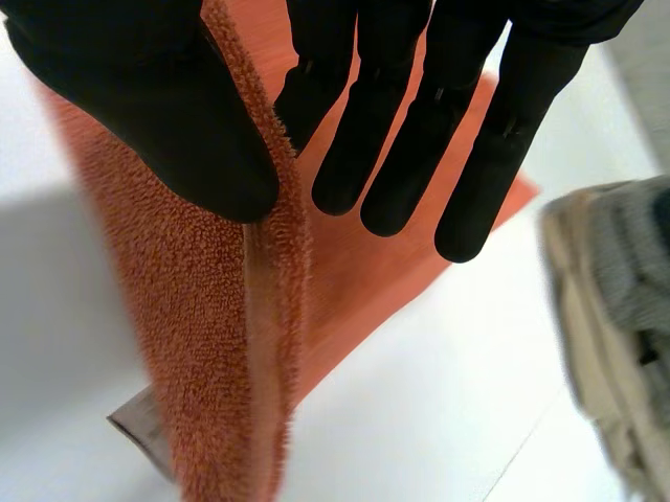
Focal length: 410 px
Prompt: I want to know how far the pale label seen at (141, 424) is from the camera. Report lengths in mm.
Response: 155 mm

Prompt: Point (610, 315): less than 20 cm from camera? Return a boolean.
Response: False

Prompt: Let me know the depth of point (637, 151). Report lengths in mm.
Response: 549 mm

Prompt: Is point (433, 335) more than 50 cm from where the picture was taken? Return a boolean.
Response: False

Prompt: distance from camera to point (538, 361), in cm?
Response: 30.0 cm

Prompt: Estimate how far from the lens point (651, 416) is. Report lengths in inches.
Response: 11.9 in

